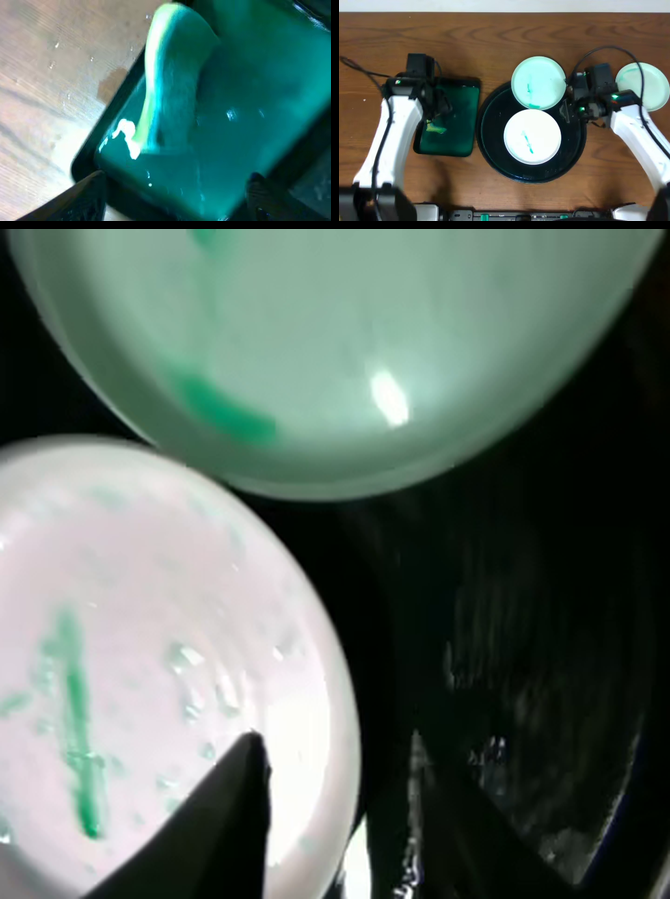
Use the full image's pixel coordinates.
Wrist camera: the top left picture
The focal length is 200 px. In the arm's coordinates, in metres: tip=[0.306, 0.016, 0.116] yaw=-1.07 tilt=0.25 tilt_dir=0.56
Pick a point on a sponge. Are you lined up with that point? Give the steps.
Sponge: at (170, 80)
Where the gripper would land: (177, 132)
Error right in the image ≈ -0.006 m
Error up in the image ≈ 0.045 m
Image right, in the arm's axes = (cos(yaw), sin(yaw)) = (cos(-1.07), sin(-1.07)) = (0.480, -0.877)
Image up, in the arm's axes = (-sin(yaw), cos(yaw)) = (0.877, 0.480)
Move = error right * image right + error up * image up = -0.006 * (0.480, -0.877) + 0.045 * (0.877, 0.480) = (0.037, 0.027) m
Goal = tip + move = (0.306, 0.016) + (0.037, 0.027) = (0.343, 0.043) m
Distance to move = sqrt(0.037^2 + 0.027^2) = 0.046 m
Lined up (within 0.02 m)? 0.046 >= 0.02, so no
